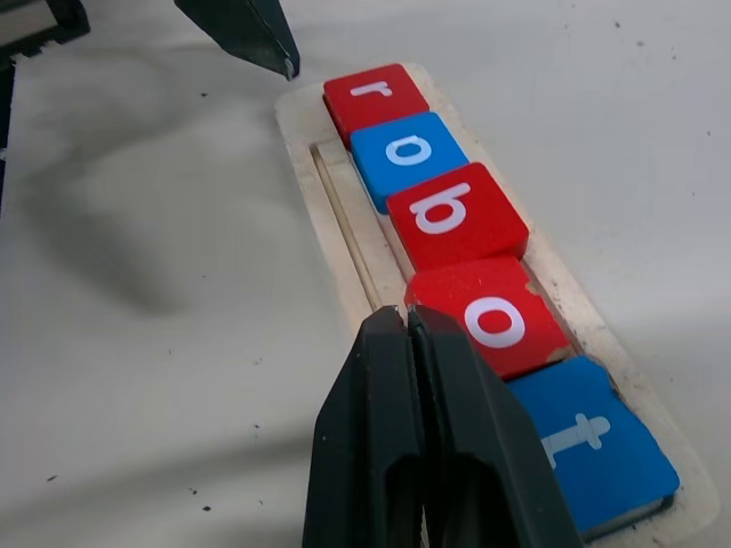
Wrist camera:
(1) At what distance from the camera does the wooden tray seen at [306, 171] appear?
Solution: 15.1 centimeters
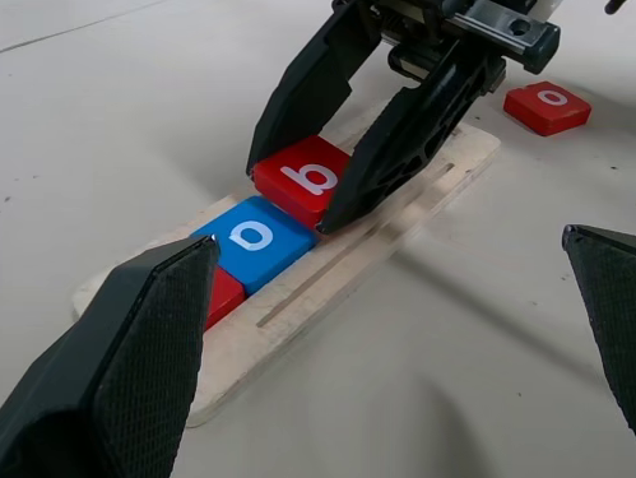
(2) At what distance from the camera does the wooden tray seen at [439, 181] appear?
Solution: 20.3 centimeters
